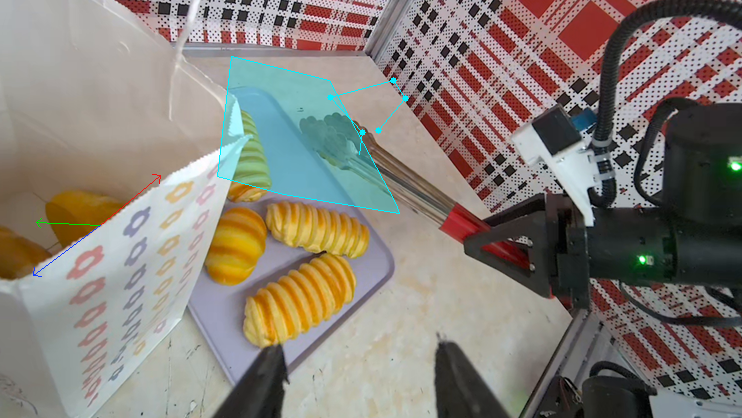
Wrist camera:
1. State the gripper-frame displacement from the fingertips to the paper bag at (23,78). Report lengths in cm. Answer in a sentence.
That's 25.3 cm to the left, 2.8 cm up and 20.3 cm forward.
